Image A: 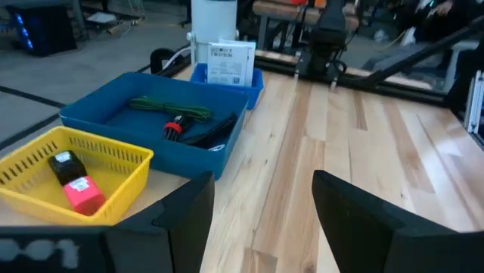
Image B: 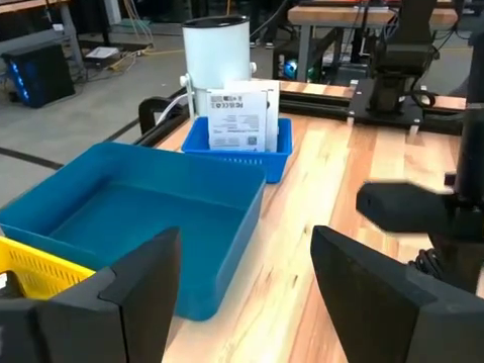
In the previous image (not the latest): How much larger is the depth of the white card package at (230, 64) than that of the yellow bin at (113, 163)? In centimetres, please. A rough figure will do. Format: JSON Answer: {"answer_cm": 19}
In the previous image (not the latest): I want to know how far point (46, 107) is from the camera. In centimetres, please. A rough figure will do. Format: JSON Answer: {"answer_cm": 201}
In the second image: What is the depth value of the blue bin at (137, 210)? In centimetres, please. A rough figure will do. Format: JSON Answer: {"answer_cm": 43}
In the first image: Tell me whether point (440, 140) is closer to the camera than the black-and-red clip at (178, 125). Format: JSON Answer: {"answer": false}
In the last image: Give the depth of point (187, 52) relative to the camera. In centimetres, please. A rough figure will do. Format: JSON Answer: {"answer_cm": 52}
